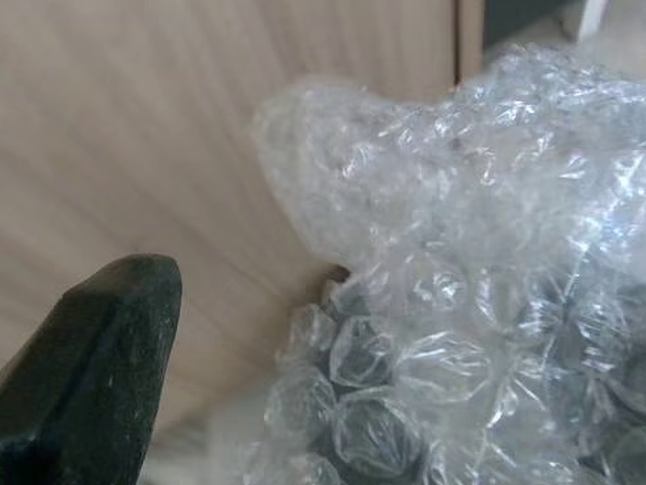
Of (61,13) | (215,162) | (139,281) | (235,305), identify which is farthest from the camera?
(235,305)

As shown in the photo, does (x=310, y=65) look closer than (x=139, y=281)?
No

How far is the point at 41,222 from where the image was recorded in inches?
12.31

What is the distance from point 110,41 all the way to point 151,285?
0.669 ft

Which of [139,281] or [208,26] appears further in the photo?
[208,26]

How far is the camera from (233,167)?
35.2cm

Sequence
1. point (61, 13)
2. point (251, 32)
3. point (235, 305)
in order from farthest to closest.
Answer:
point (235, 305) → point (251, 32) → point (61, 13)

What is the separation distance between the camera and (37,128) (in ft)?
0.861

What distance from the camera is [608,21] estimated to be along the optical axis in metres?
0.932

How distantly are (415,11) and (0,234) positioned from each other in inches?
10.98

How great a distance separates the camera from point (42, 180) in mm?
289

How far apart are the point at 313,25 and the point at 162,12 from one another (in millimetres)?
85

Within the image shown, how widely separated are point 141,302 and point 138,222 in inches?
11.49

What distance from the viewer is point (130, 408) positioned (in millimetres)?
77

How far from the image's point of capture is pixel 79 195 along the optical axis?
1.018 ft

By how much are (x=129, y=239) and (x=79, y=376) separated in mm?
318

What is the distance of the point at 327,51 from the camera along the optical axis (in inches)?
12.25

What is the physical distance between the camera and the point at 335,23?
11.77 inches

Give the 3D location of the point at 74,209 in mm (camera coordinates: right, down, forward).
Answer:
(-149, -20, 317)

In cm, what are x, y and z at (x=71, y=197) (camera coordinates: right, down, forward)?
(-14.7, -2.6, 30.9)

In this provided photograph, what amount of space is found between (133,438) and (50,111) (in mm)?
228

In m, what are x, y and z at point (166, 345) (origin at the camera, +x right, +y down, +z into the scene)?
(-0.028, 0.018, 0.094)

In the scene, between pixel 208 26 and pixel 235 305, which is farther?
pixel 235 305
